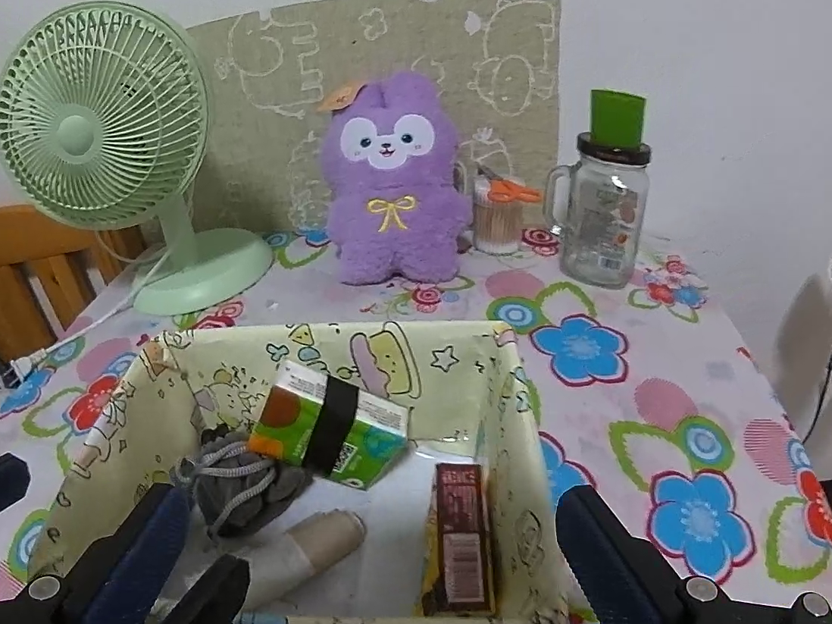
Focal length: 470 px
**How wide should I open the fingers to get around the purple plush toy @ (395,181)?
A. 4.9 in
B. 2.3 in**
A

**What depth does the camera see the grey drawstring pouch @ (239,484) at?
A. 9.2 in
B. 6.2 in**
A

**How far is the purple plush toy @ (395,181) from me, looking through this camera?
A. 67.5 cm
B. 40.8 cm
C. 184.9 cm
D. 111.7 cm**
B

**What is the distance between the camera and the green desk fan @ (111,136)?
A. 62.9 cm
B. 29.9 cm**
B

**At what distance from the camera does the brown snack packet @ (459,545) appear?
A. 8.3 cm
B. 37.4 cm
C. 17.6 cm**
C

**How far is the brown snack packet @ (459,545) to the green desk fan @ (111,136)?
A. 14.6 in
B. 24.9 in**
A

